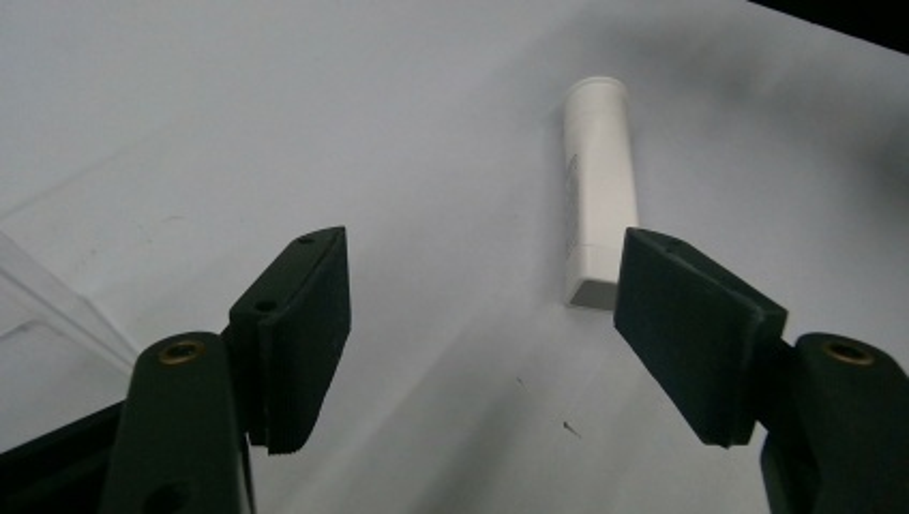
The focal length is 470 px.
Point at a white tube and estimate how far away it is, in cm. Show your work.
Location: (597, 183)
Endpoints: (571, 194), (636, 193)
Span in pixels = √((636 - 571)² + (194 - 193)²) = 65 px
Actual span ≈ 2.1 cm
Distance = focal length · actual span / span in pixels = 470 · 2.1 / 65 = 15.2 cm
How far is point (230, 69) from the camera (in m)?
0.205
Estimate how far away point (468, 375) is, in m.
0.138
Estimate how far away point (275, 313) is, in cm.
7.1
